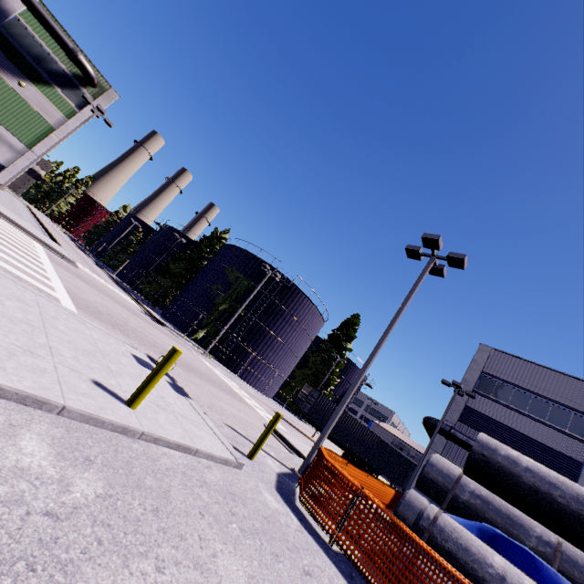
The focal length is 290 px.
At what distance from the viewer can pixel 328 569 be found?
195 inches

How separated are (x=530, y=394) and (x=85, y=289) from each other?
30632mm

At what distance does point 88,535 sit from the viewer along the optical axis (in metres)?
2.46

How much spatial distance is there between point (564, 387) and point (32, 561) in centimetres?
2982

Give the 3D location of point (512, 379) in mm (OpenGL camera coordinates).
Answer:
(17582, -6953, -23297)

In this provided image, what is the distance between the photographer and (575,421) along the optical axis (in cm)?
2033

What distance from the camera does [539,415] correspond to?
21.4 m

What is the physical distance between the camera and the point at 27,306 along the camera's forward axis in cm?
596

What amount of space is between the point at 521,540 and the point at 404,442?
6252cm

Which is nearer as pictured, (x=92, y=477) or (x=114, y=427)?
(x=92, y=477)

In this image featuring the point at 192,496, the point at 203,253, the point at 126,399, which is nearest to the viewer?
the point at 192,496

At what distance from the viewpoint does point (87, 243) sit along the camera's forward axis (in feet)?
227

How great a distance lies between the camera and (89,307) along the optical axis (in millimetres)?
11664

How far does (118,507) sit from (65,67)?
38.4 meters

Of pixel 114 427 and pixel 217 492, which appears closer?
pixel 114 427

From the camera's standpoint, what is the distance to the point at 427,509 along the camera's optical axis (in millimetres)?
6957

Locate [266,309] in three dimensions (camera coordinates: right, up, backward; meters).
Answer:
(-2.88, -2.04, -33.47)

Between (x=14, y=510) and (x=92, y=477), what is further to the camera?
(x=92, y=477)

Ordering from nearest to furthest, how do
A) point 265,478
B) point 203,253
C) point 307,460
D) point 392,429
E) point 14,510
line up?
point 14,510
point 265,478
point 307,460
point 203,253
point 392,429

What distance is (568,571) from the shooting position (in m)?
9.23

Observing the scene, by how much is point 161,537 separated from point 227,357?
29518 millimetres

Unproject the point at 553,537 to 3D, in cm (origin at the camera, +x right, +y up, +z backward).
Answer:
(892, -836, -996)

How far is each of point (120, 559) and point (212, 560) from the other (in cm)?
117
